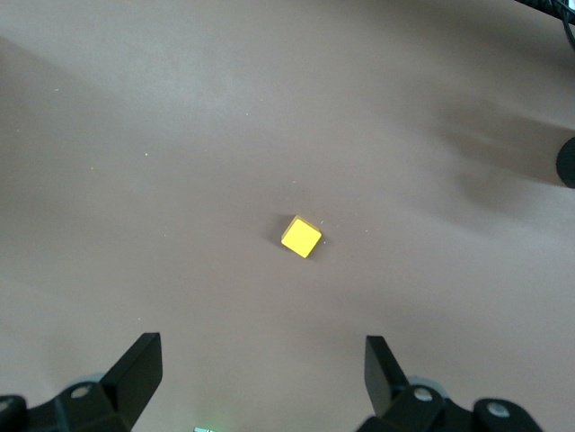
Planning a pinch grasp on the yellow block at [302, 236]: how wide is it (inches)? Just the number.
2.1

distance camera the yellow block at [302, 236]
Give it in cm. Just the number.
57.9

